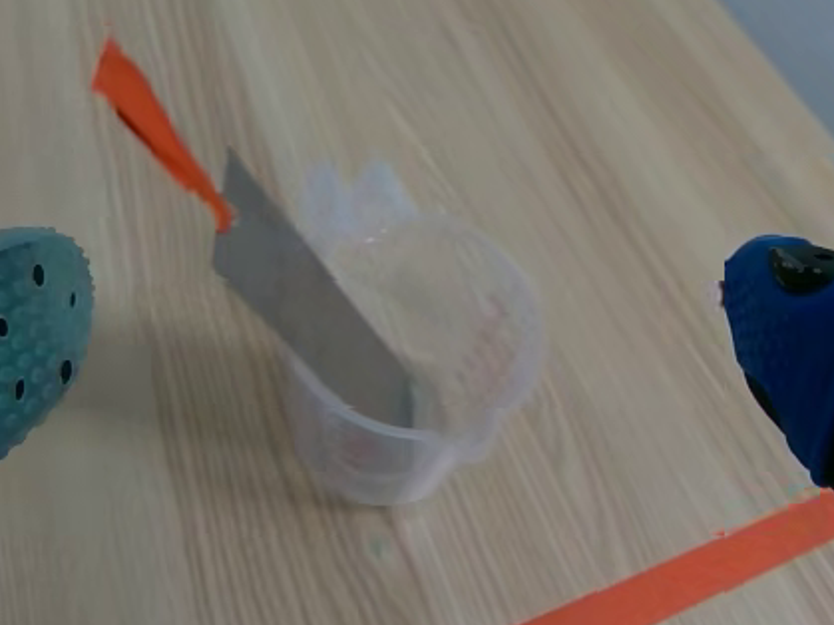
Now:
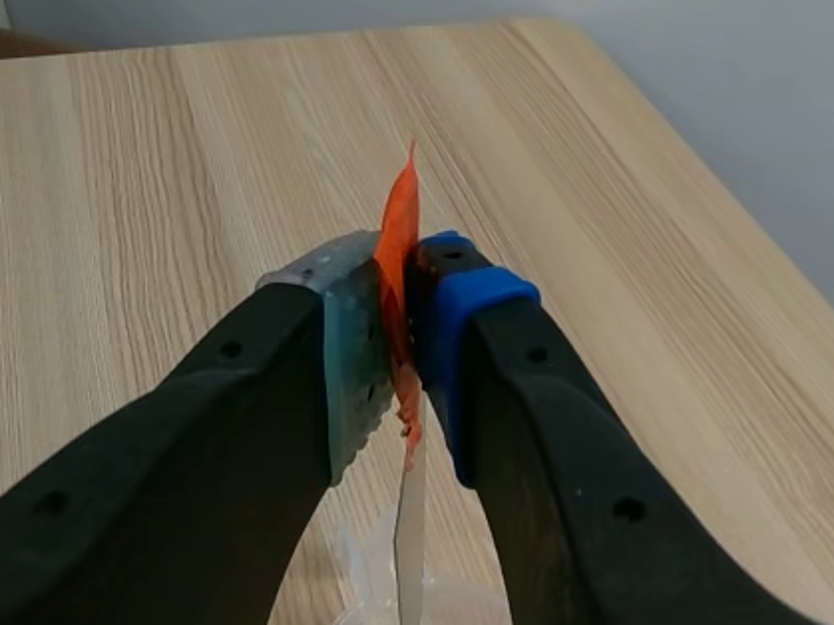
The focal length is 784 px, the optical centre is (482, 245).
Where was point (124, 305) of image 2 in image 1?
[87, 0]
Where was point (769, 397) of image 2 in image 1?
[741, 171]
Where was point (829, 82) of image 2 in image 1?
out of view
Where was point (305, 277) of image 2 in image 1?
on the gripper
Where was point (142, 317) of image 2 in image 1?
[106, 13]
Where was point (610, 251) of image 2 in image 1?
[593, 28]
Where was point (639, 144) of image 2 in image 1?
out of view
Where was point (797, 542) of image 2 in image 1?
hidden
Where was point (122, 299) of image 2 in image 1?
out of view
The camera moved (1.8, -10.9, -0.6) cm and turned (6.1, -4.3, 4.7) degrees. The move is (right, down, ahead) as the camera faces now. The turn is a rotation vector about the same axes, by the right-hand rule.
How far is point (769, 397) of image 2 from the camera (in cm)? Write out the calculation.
Same point in image 1: (741, 171)
Lens distortion: small
With the camera's turn undone = (741, 171) rotated by (-6.1, 4.3, -4.7) degrees = (803, 230)
Parallax in y = 230 - 397 = -167 px
Pixels from centre = 230 - 245 = -15 px
Depth = (focal length * move down - pixels from centre * move ahead) / parallax = (784 * (-10.9) - (-15) * (-0.6)) / (-167) = (-8545.6 - 9) / (-167) = -8554.6 / (-167) = 51.2 cm
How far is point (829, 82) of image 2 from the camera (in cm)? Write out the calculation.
Same point in image 1: out of view, so can't triangulate
Estimated depth ≈ 77.7 cm
